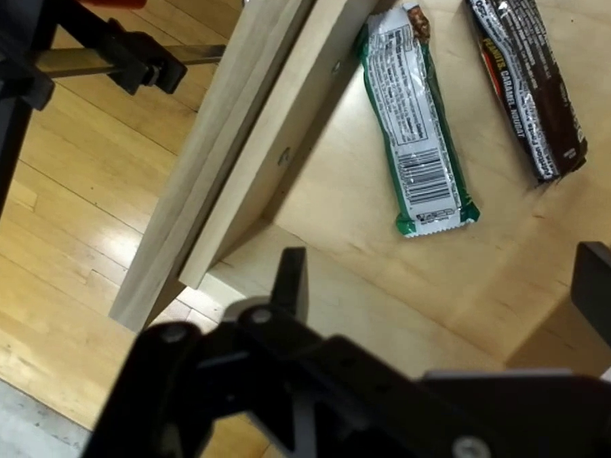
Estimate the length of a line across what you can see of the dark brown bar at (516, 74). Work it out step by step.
Physical size ≈ 3.6 cm
Opposite edges: (493, 83), (555, 60)
Size in the image = √((555 - 493)² + (83 - 60)²) = 66 px
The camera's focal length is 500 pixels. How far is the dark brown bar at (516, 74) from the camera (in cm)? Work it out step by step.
Depth = focal length × physical size / size in the image = 500 × 3.6 / 66 = 27.3 cm
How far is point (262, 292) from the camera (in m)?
0.290
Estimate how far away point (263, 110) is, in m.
0.226
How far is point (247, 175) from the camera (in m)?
0.237
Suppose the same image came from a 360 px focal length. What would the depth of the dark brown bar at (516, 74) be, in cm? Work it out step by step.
Depth = focal length × physical size / size in the image = 360 × 3.6 / 66 = 19.6 cm
